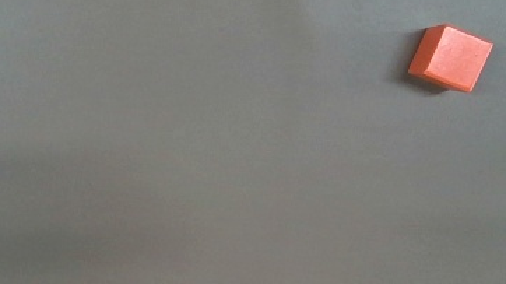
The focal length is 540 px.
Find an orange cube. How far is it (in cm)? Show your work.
Pixel: (452, 55)
Edges: (420, 45), (480, 70)
Apparent size = √((480 − 420)² + (70 − 45)²) = 65 px
Actual size ≈ 5.9 cm
Distance = focal length × actual size ÷ apparent size = 540 × 5.9 ÷ 65 = 49.0 cm
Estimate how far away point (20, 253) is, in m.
0.598
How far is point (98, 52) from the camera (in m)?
0.557
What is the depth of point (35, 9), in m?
0.551
